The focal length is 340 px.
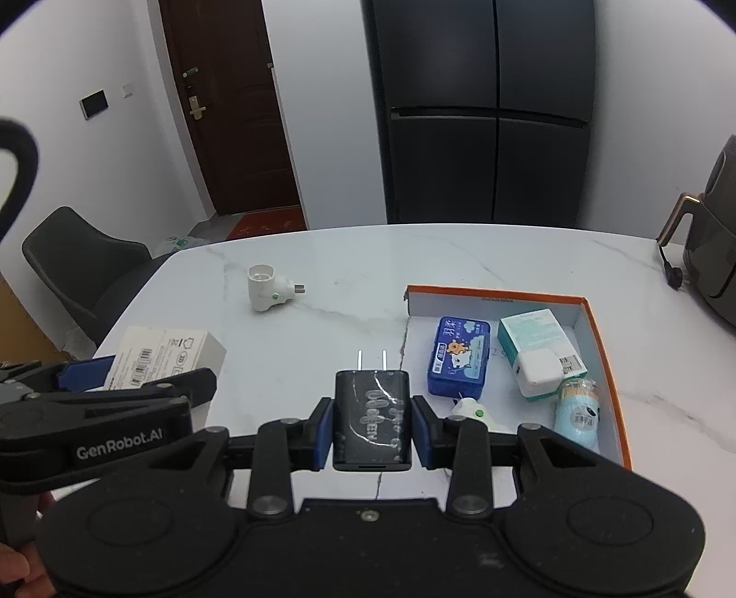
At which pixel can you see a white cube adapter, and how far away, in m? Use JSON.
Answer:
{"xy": [537, 370], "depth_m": 0.291}

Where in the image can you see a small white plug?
(468, 407)

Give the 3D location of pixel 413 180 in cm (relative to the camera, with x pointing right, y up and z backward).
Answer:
(17.1, 57.1, -127.0)

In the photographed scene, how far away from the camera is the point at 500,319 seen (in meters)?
0.376

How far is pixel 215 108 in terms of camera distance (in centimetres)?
177.1

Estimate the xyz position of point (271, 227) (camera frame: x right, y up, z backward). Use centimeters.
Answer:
(-65.4, 64.5, -213.8)

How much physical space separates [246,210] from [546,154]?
2.044 m

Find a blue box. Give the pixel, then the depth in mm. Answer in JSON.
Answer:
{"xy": [457, 364], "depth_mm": 339}

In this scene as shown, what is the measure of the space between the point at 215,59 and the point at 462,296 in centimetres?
226.1

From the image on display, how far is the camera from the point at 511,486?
0.854ft

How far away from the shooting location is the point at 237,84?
1.652 meters

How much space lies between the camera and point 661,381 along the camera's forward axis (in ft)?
1.036

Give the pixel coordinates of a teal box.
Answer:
(537, 341)

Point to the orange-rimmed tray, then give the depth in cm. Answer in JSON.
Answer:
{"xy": [606, 368], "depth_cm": 29.4}

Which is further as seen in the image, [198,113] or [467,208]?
[198,113]

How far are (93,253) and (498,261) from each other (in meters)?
1.440

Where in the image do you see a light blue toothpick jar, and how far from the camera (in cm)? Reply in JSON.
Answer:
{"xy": [577, 414], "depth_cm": 26.7}

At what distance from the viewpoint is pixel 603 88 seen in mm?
848

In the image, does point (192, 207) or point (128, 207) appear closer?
point (128, 207)

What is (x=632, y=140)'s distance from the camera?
0.792 m

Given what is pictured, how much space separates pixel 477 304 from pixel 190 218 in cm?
238.7

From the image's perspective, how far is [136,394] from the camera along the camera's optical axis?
0.106 m

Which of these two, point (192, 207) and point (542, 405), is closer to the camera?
point (542, 405)
